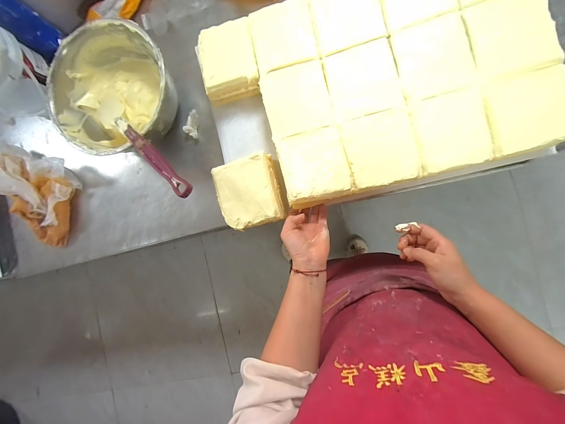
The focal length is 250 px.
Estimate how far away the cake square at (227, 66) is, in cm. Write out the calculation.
Opposite edges: (219, 25), (237, 100)
True size ≈ 15.2 cm
Size in the image = √((237 − 219)² + (100 − 25)²) = 77 px
Distance = focal length × true size ÷ size in the image = 250 × 15.2 ÷ 77 = 49.4 cm
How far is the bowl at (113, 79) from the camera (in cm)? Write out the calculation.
Opposite edges: (110, 18), (110, 155)
True size ≈ 29.9 cm
Size in the image = 155 − 18 = 137 px
Distance = focal length × true size ÷ size in the image = 250 × 29.9 ÷ 137 = 54.6 cm
